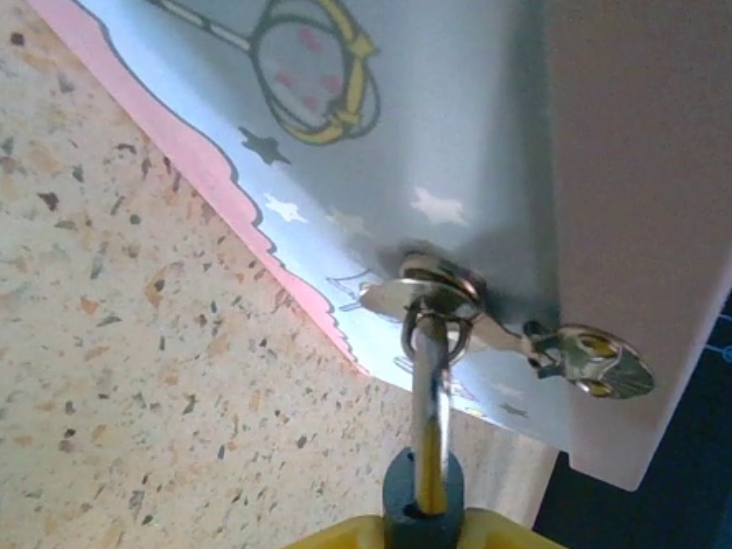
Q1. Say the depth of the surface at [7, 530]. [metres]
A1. 0.088 metres.

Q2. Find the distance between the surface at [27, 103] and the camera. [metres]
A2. 0.076 metres.

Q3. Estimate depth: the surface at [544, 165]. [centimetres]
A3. 5.0 centimetres.

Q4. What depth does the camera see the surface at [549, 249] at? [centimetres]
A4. 6.0 centimetres.

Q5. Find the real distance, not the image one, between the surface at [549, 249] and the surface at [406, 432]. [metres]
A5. 0.167 metres.

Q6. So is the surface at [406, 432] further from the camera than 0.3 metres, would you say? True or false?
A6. False.

